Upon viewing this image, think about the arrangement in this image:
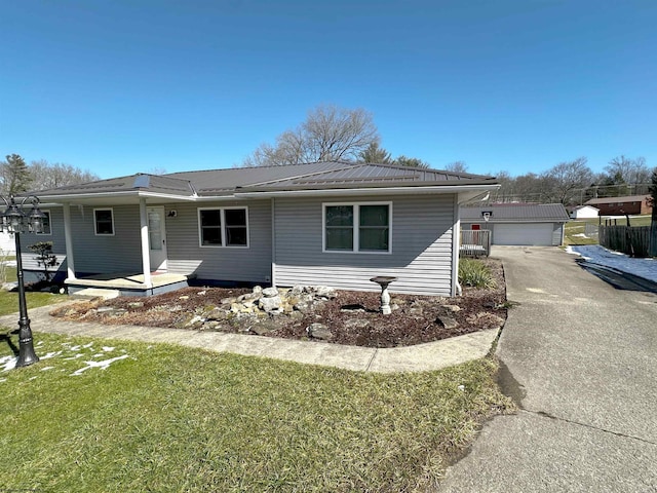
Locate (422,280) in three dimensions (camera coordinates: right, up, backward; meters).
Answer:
(2.31, -0.84, -7.62)

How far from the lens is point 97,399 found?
11.0ft

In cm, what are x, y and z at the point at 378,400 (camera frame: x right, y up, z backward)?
(52, -159, -321)

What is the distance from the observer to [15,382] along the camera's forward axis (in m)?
3.83

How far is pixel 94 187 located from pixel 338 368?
29.0ft

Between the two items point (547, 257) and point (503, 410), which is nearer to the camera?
point (503, 410)

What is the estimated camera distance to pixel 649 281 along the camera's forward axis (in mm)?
9641

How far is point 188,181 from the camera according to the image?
10.6 metres

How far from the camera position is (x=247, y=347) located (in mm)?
4789

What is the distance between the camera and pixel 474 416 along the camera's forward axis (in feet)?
9.72

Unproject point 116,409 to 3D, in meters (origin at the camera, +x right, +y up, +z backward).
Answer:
(-2.15, -1.65, -3.15)

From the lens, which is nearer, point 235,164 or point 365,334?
point 365,334

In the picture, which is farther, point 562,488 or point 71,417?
point 71,417

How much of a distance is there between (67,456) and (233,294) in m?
6.07

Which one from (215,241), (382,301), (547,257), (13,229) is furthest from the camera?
(547,257)

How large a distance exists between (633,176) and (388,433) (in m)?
89.2

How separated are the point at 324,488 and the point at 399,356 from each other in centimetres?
241

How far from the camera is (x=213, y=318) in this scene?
629 centimetres

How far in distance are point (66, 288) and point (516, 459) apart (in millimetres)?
11990

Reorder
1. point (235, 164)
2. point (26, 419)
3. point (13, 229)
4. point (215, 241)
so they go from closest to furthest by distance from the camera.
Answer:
point (26, 419) → point (13, 229) → point (215, 241) → point (235, 164)

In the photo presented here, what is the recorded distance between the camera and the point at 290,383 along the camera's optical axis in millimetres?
3584

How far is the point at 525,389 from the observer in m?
3.45

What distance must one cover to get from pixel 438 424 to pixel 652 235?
1825 centimetres
